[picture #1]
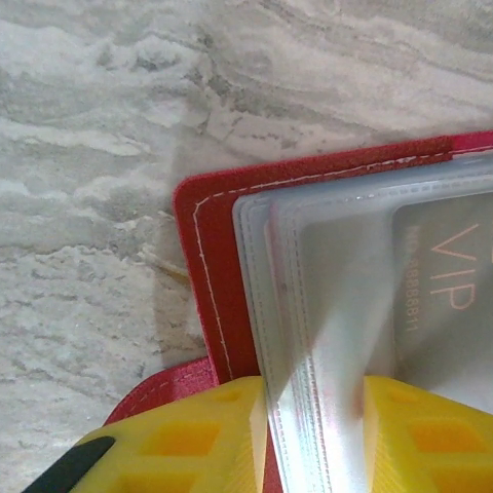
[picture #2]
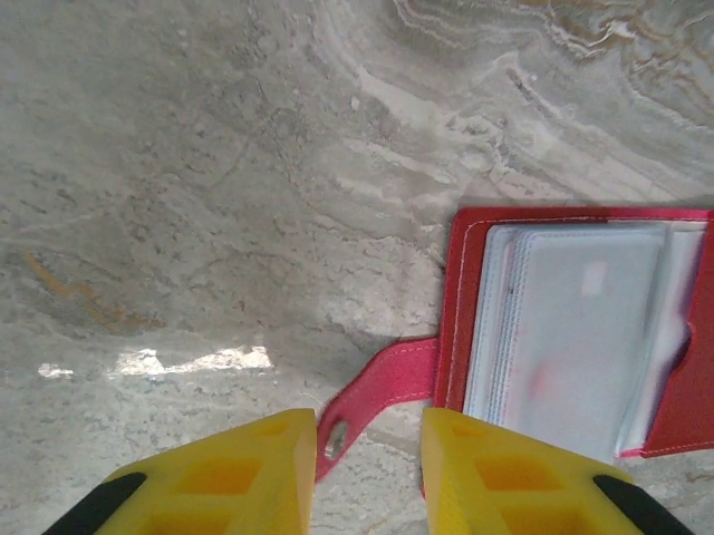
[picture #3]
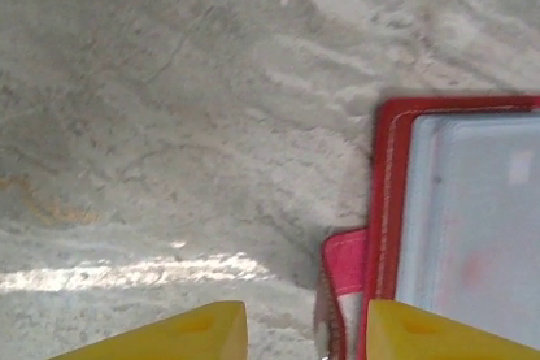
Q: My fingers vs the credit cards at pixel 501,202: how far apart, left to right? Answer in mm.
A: Right 63 mm
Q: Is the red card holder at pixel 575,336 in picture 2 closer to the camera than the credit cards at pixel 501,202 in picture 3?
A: Yes
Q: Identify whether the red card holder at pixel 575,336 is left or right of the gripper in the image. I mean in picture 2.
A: Right
